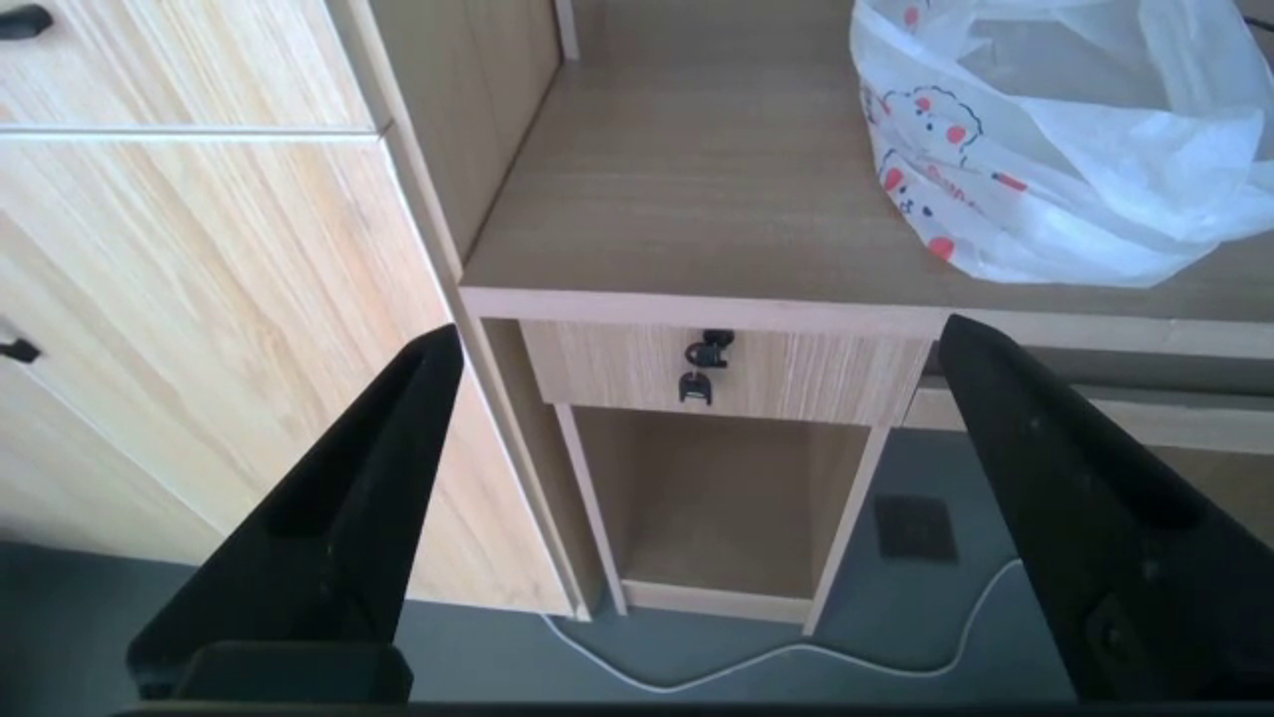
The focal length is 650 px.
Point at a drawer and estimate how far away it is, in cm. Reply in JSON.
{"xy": [803, 377], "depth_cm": 48.6}
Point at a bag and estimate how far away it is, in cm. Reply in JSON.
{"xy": [1067, 112], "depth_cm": 34.3}
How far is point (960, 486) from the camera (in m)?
1.087
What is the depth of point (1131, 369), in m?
0.462
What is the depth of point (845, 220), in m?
0.461
